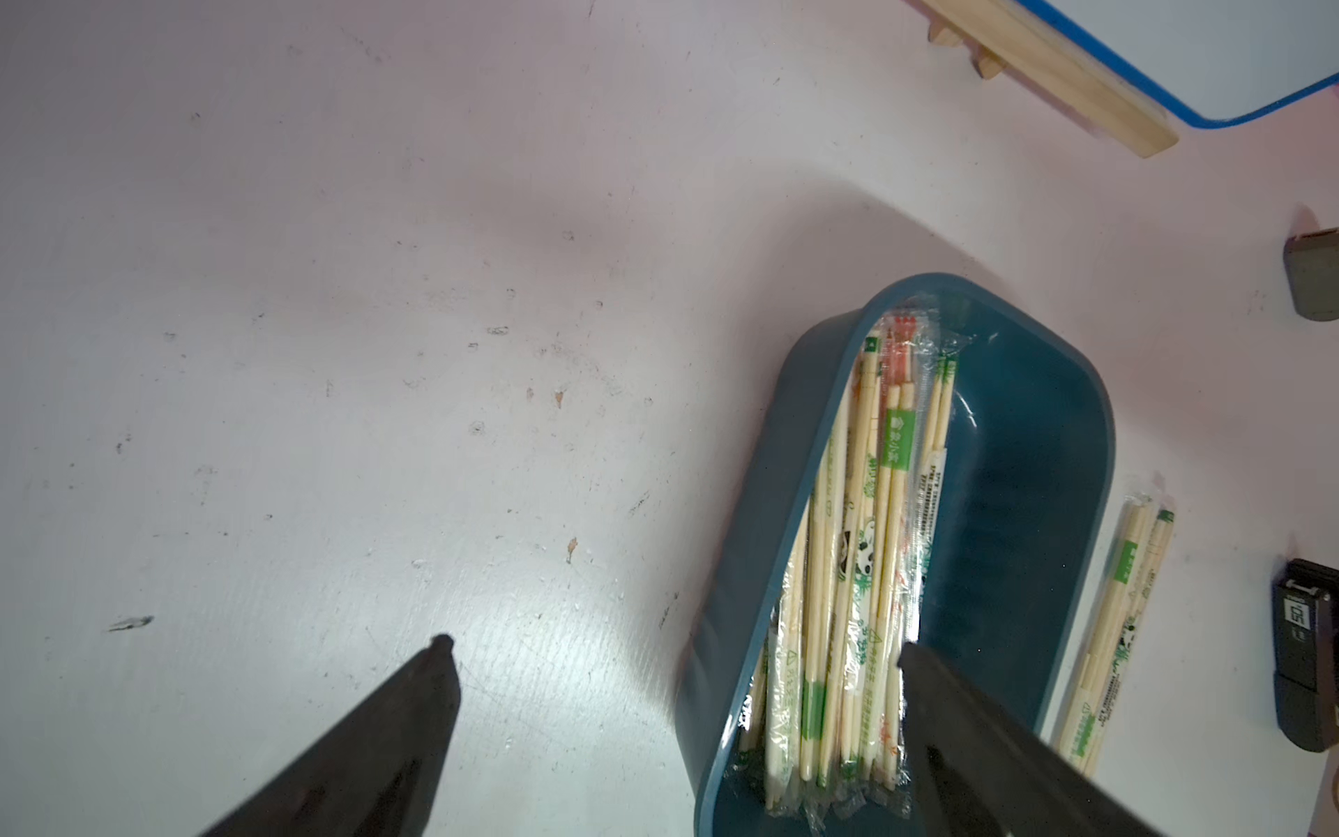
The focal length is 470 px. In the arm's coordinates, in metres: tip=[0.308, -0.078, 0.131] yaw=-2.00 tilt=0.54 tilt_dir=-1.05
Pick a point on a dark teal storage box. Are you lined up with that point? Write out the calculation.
Dark teal storage box: pixel (1029, 428)
Going straight down, the gripper lands at: (582, 524)
Gap right in the image ~ 0.232 m
Gap up in the image ~ 0.036 m
Image right, in the arm's axes = (cos(yaw), sin(yaw)) = (cos(-2.00), sin(-2.00)) = (-0.416, -0.909)
Image up, in the arm's axes = (-sin(yaw), cos(yaw)) = (0.909, -0.416)
Move = gap right * image right + gap up * image up = 0.232 * (-0.416, -0.909) + 0.036 * (0.909, -0.416) = (-0.064, -0.226) m
Goal = tip + move = (0.308, -0.078) + (-0.064, -0.226) = (0.244, -0.304) m
Length of the move = sqrt((-0.064)**2 + (-0.226)**2) = 0.235 m
Lined up (within 0.02 m)? 0.235 >= 0.02, so no
